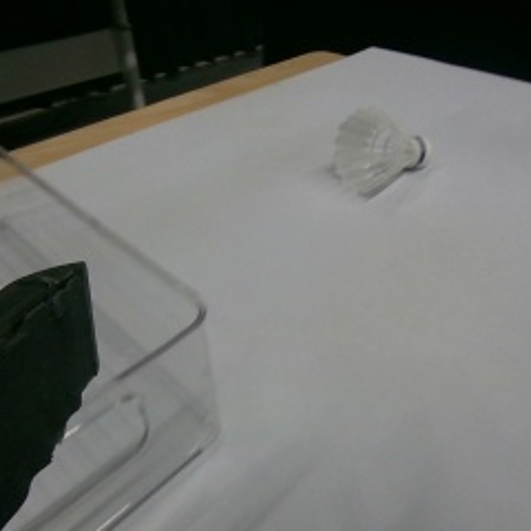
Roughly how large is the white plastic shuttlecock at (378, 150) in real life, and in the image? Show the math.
Actual span ≈ 5.9 cm
Endpoints: (353, 190), (395, 124)
Apparent span = √((395 − 353)² + (190 − 124)²) = 78 px
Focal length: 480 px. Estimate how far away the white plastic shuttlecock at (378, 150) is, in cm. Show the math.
Depth = focal length × actual span ÷ apparent span = 480 × 5.9 ÷ 78 = 36.3 cm
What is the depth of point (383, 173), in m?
0.39
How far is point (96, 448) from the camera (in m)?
0.21
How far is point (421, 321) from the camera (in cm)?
27.1
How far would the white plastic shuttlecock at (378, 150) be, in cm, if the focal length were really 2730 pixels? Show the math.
Depth = focal length × actual span ÷ apparent span = 2730 × 5.9 ÷ 78 = 206.5 cm
